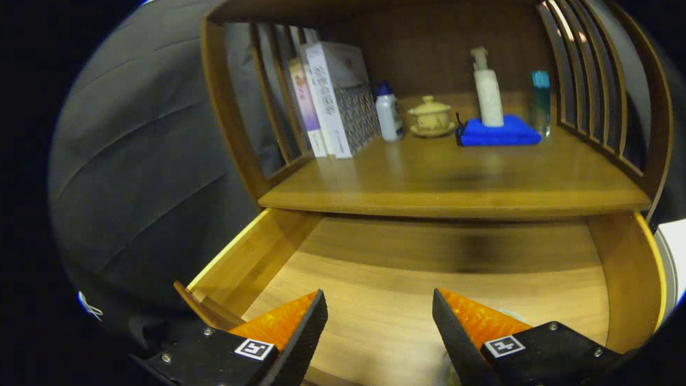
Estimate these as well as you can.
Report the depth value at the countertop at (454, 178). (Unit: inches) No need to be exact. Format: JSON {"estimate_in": 10}
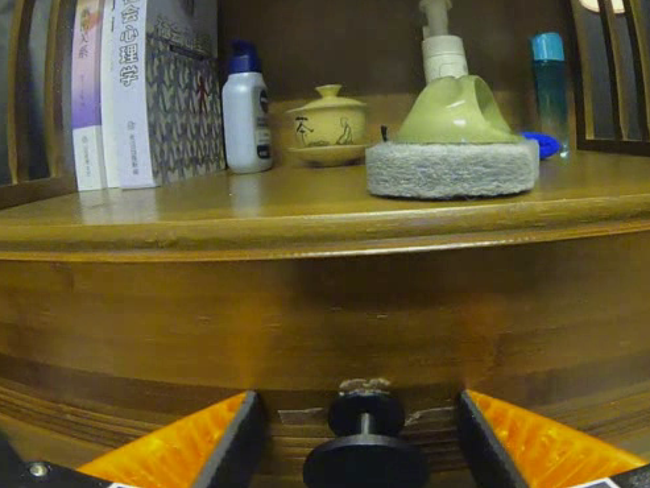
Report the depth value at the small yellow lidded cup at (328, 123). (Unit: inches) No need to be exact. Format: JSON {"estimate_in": 14}
